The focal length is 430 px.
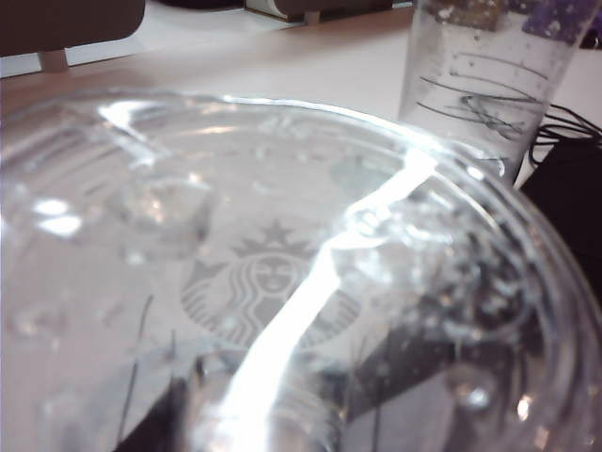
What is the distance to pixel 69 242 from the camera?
22.0 centimetres

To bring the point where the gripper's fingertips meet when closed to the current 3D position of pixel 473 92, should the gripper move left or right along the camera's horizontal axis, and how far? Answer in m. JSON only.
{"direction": "right", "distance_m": 0.087}

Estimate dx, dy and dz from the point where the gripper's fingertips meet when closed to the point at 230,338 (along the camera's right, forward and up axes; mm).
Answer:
(-23, 83, -9)

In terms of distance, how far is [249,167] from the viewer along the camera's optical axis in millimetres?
294

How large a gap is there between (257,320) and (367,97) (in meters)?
0.31

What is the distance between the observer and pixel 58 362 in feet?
0.53

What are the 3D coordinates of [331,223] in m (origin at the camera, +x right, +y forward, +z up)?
(0.013, 0.253, 0.002)

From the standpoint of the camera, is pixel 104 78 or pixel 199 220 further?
pixel 104 78

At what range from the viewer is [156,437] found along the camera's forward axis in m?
0.08

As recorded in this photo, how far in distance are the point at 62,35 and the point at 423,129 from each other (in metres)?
0.35

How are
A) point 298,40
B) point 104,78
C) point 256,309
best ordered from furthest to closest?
1. point 298,40
2. point 104,78
3. point 256,309

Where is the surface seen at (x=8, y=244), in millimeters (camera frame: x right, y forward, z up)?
(-149, 213, -9)

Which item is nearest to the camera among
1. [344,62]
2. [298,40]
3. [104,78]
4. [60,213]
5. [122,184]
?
[60,213]

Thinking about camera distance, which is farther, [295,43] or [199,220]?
[295,43]

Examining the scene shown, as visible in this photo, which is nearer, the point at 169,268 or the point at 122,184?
the point at 169,268

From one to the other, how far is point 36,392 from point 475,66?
0.22 meters

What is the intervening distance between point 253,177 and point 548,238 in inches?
7.18

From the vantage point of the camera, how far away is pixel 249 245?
231 millimetres

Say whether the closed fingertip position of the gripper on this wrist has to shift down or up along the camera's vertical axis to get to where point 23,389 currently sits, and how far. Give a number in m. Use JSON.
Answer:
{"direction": "down", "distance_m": 0.020}

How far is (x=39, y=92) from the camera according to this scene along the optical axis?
0.36 meters

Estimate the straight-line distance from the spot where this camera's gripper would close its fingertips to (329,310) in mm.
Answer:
103

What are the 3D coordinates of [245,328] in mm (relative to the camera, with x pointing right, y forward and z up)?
(-27, 184, -43)

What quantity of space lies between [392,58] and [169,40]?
0.922 ft

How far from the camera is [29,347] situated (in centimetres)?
16.7

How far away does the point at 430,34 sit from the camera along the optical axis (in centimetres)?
20.3

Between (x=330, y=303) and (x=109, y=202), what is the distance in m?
0.14

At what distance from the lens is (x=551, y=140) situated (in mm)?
371
